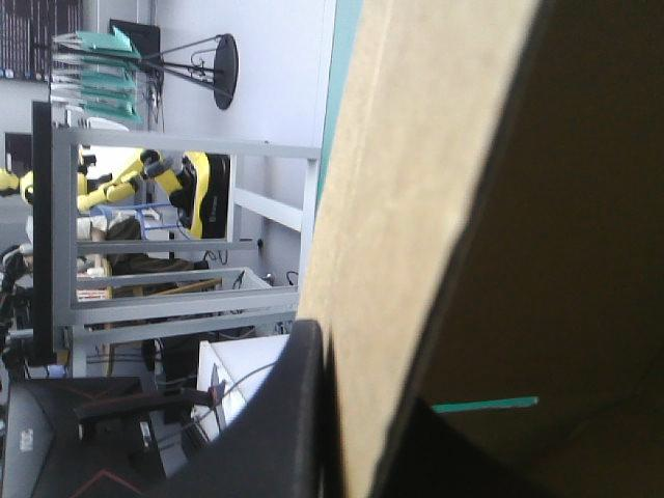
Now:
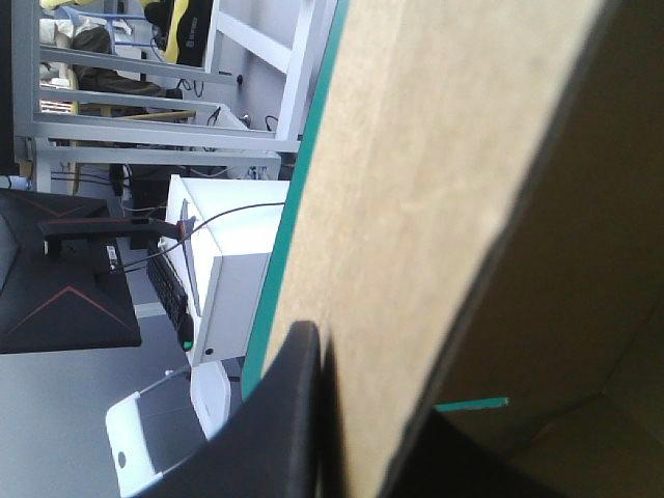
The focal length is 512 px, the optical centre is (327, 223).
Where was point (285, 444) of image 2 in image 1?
on the gripper
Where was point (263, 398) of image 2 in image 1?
on the gripper
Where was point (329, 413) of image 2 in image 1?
on the gripper
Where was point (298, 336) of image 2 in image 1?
on the gripper
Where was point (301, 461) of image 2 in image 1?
on the gripper
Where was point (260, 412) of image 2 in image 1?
on the gripper
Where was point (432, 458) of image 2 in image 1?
on the gripper
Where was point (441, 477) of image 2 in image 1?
on the gripper
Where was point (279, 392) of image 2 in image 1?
on the gripper
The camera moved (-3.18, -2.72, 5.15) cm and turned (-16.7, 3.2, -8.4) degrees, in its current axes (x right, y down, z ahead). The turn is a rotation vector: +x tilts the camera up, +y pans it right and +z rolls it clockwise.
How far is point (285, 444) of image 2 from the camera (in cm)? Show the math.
Match in image 1: it moves with the camera, so can't triangulate
Depth ~ 7.0 cm
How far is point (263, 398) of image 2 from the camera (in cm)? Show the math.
Match in image 1: it moves with the camera, so can't triangulate
Depth ~ 8.3 cm
